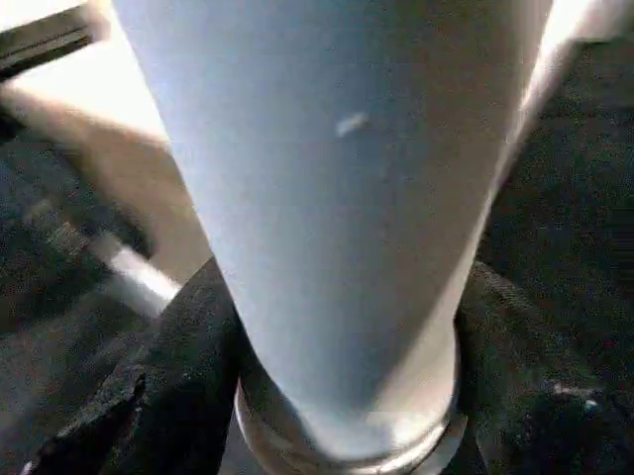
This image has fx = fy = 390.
[INFO] pixel (372, 456) depth (from camera): 8.2 centimeters
